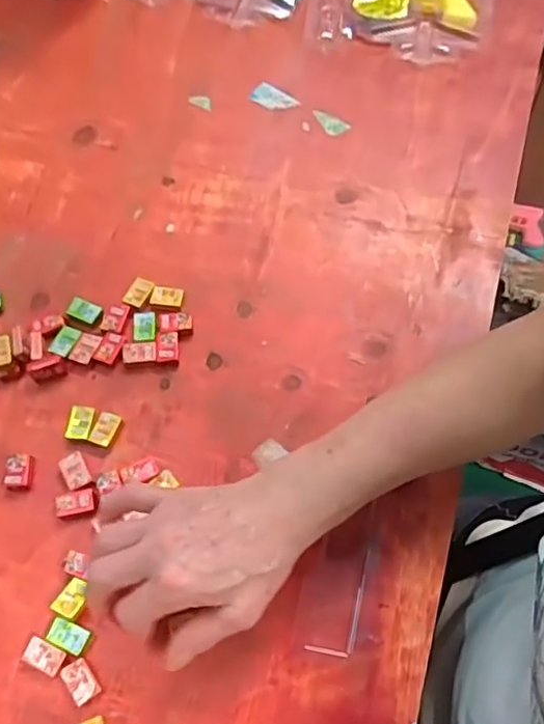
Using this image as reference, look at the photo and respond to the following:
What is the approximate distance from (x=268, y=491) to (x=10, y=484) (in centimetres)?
19.9

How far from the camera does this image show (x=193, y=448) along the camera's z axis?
1.510ft

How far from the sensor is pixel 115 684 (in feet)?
1.226

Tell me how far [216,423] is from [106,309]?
13.2 cm

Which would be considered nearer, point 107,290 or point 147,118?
point 107,290

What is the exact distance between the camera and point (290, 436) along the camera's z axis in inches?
18.09

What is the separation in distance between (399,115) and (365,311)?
0.216 m

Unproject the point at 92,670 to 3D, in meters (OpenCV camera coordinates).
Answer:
(-0.113, 0.198, 0.375)

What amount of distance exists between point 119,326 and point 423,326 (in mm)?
236

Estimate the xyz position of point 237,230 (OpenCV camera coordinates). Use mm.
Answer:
(-27, -102, 563)

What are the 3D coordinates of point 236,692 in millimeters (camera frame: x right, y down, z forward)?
(-22, 211, 368)

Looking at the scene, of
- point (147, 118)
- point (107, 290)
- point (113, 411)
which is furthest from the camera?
point (147, 118)

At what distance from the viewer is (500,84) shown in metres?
0.639

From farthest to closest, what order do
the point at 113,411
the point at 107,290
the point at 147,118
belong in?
the point at 147,118 > the point at 107,290 > the point at 113,411

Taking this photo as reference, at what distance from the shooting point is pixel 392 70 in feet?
2.137

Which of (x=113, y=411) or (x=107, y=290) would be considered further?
(x=107, y=290)

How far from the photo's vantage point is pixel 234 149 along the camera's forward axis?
0.608 metres

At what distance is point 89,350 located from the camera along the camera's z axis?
49.9 centimetres

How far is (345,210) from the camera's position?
57.1 cm

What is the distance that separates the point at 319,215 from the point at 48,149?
10.14 inches

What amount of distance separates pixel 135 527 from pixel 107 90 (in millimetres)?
453

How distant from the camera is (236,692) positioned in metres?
0.368
